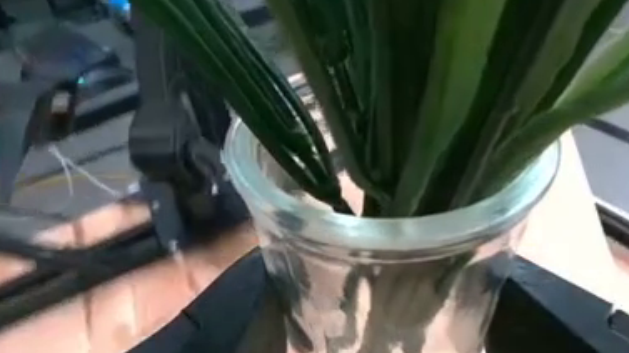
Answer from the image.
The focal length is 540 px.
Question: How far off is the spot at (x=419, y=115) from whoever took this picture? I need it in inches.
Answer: It's 3 inches away.

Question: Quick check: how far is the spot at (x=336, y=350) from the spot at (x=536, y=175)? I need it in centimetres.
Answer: Straight line: 4 centimetres.

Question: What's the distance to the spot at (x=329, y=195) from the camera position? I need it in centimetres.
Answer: Maybe 8 centimetres.

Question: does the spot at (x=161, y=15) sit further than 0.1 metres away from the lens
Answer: no

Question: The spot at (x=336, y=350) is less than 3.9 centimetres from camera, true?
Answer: no

